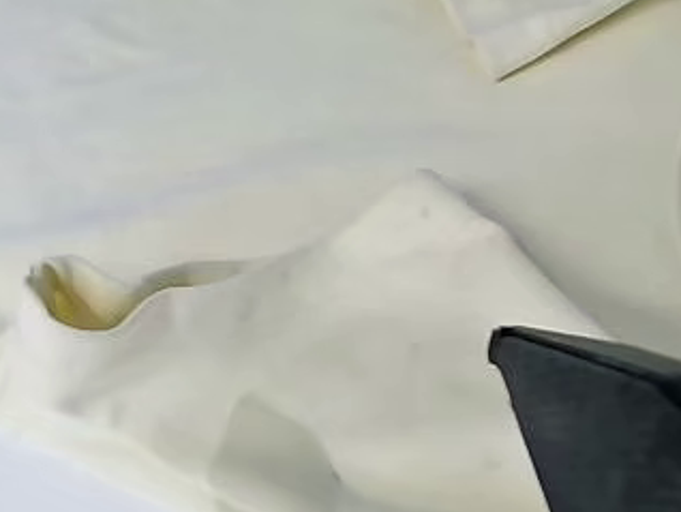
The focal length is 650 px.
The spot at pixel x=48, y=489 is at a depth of 17.2 cm.
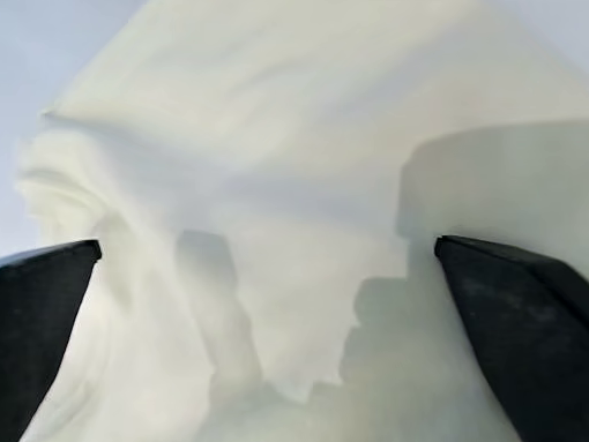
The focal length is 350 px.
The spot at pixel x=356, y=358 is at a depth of 8.9 cm.
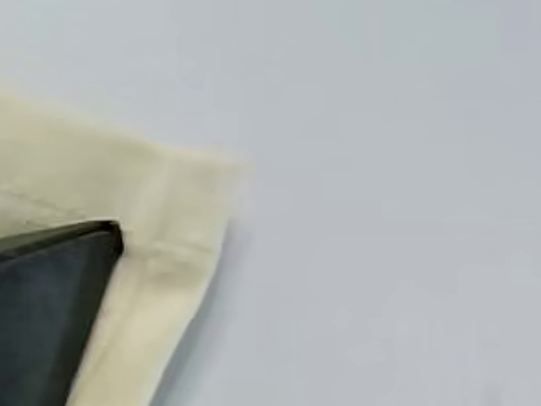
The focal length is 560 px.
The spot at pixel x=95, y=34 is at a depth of 11.8 cm.
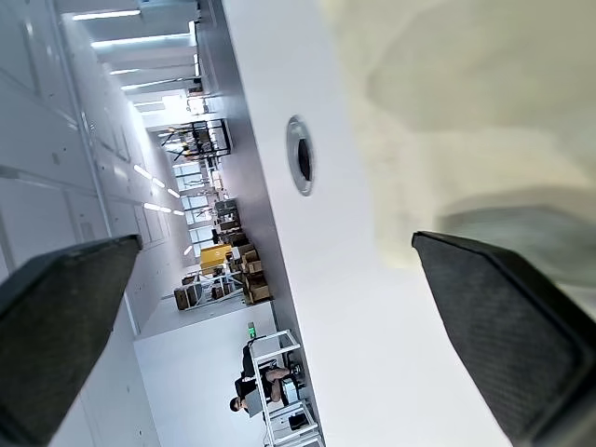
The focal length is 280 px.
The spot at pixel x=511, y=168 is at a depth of 7.6 cm.
